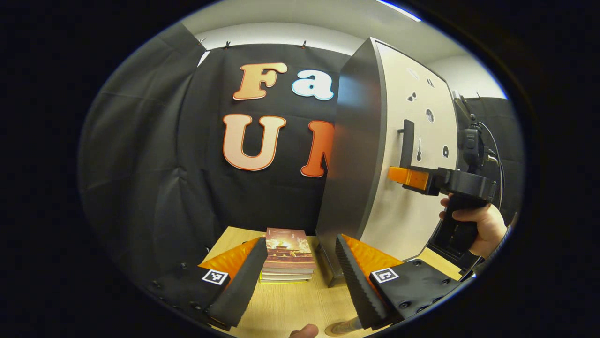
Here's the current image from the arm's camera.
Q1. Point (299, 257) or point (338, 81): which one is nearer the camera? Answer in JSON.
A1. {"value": "point (299, 257)"}

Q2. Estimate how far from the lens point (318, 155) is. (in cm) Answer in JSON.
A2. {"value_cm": 73.5}

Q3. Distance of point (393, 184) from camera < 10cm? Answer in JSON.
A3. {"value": false}

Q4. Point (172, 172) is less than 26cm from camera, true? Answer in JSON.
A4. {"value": false}

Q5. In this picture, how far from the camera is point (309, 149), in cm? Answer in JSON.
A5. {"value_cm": 73.6}

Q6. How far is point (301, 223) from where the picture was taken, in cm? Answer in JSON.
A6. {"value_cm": 77.7}

